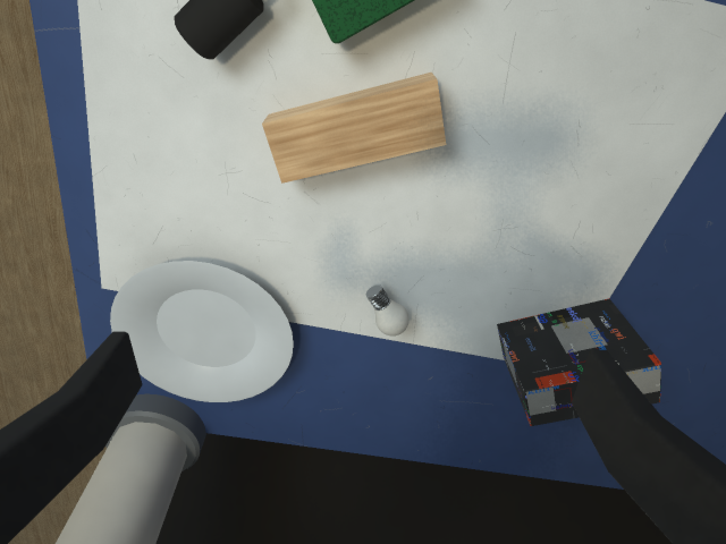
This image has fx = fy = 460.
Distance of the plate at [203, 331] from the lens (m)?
approximately 0.372 m
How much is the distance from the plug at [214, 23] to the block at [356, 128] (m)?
approximately 0.092 m
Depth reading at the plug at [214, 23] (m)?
approximately 0.237 m
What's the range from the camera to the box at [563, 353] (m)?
approximately 0.330 m
